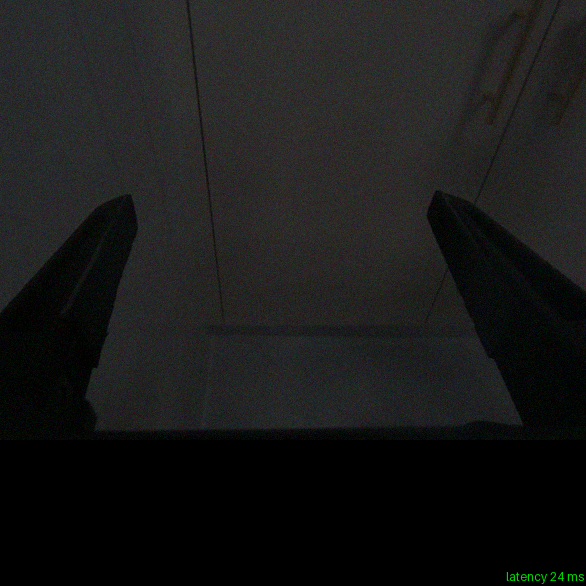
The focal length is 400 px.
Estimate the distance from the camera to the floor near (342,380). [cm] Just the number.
78.2
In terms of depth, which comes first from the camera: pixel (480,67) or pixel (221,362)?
pixel (480,67)
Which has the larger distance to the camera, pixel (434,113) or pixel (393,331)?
pixel (393,331)
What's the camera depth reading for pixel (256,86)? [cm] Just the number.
44.8
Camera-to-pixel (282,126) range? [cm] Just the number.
48.6
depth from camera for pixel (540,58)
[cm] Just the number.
46.2
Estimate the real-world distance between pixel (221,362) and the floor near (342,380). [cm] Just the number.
24.2
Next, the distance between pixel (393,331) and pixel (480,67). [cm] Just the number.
55.7
